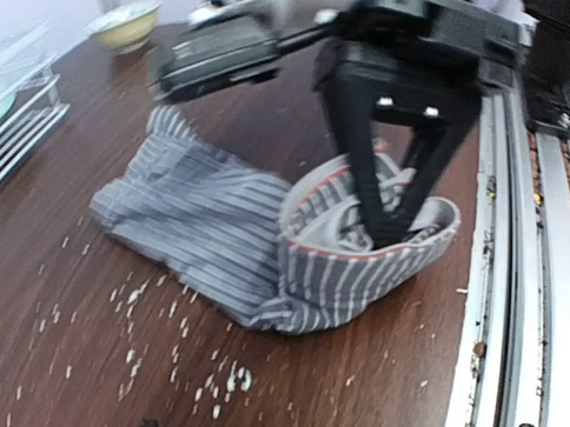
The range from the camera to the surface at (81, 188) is 31.4 centimeters.
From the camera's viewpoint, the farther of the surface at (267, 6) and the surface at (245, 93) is the surface at (245, 93).
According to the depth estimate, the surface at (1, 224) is 30.4 centimeters from the camera.
